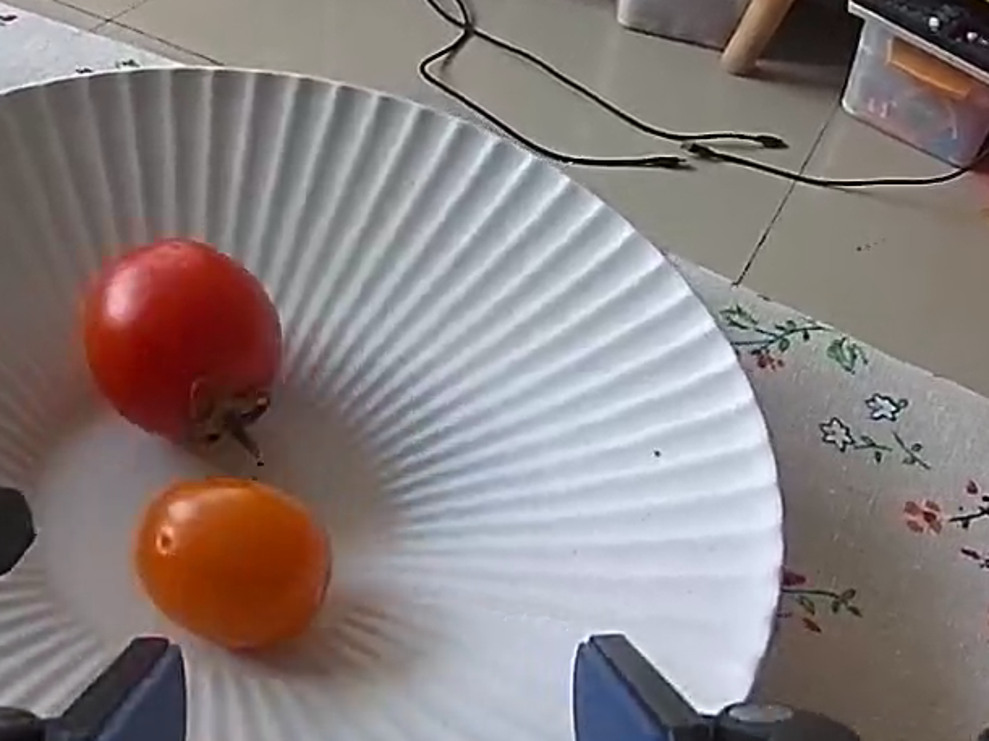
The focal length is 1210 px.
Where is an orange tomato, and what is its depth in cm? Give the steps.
Position in the image: (229, 558)
Edges: (137, 529), (325, 591)
Span in the image = √((325 − 137)² + (591 − 529)²) = 198 px
Real span ≈ 3.5 cm
Distance = focal length × real span / span in the image = 1210 × 3.5 / 198 = 21.4 cm
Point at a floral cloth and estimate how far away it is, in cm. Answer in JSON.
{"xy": [975, 573], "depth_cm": 24.7}
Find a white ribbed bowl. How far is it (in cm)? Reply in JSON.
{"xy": [526, 442], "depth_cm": 24.1}
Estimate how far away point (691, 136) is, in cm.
99.4
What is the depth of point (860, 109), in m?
1.038
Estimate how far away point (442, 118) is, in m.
0.279
